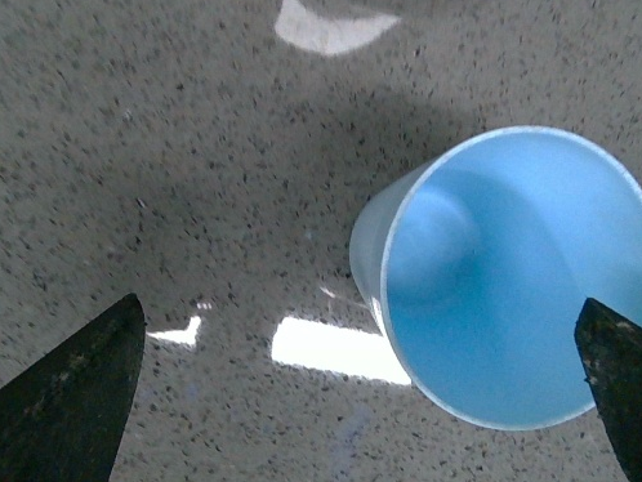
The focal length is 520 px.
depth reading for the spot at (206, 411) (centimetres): 20
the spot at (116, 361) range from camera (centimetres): 9
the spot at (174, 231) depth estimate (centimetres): 19
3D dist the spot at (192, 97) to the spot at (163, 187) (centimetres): 4
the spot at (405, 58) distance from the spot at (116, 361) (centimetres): 17
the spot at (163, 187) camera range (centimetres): 19
